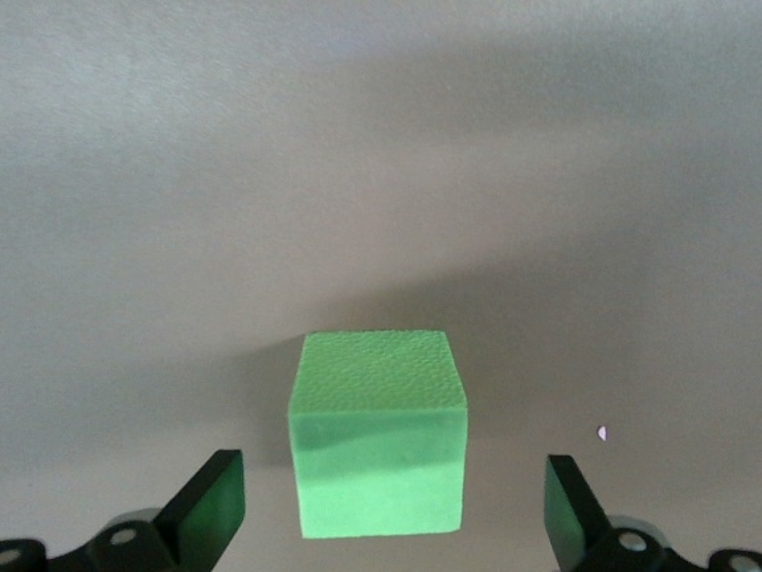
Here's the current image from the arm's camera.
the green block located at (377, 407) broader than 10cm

nope

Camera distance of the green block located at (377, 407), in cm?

The depth is 17.4cm.

